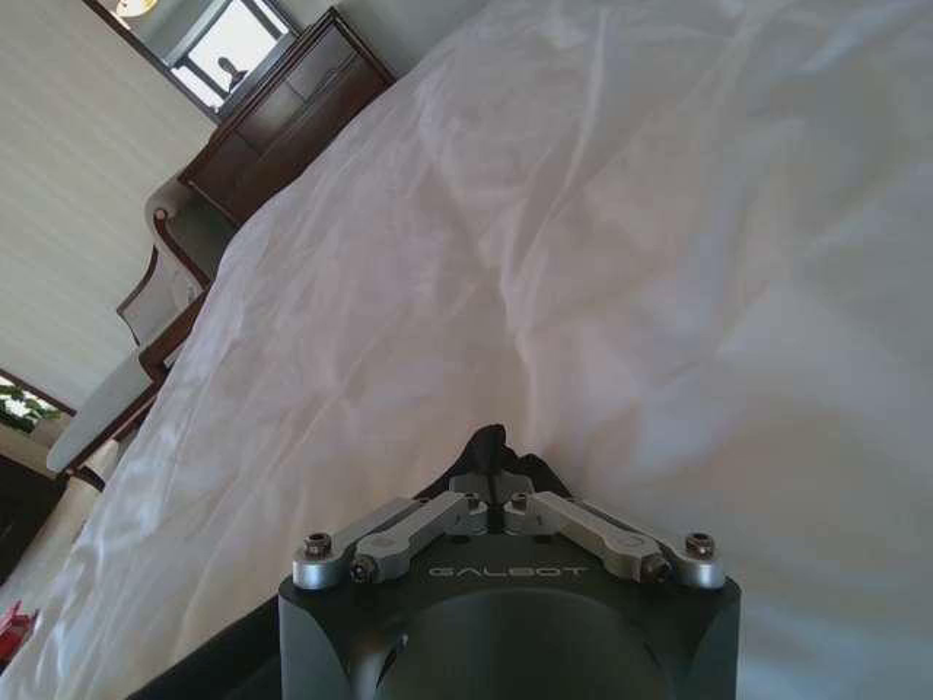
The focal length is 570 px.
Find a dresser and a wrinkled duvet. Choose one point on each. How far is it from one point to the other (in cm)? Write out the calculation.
Dresser: at (328, 76), depth ≈ 271.8 cm
Wrinkled duvet: at (627, 232), depth ≈ 32.0 cm
Offset across the image ≈ 145.4 cm
Depth offset = 271.8 - 32.0 = 239.8 cm
Total distance = √(offset across the image² + depth offset²) = √(145.4² + 239.8²) = 280.4 cm
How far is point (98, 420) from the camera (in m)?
3.283
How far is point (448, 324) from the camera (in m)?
0.421
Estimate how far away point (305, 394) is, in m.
0.516
